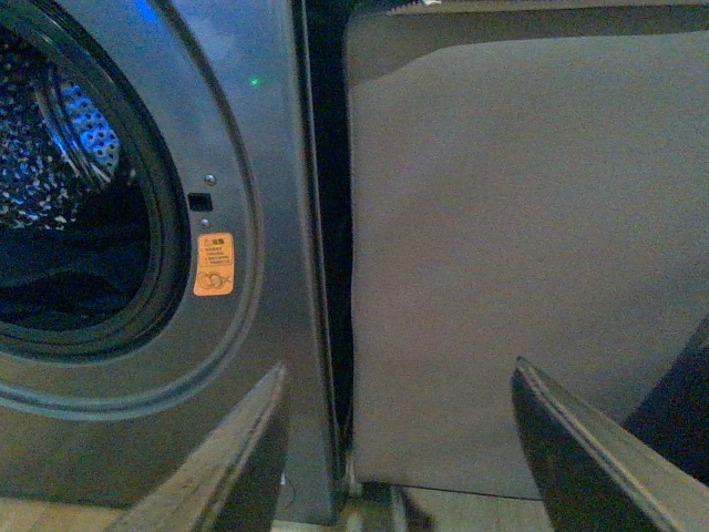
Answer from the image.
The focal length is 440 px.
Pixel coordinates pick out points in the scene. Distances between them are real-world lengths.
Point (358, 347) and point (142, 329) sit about 208 mm from each other.
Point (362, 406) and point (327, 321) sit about 130 mm from each other.
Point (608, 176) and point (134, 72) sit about 331 mm from each other.
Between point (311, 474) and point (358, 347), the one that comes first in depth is point (358, 347).
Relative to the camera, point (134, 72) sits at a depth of 291 mm.
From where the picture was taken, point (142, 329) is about 421 mm away.
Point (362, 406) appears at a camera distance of 480 mm.
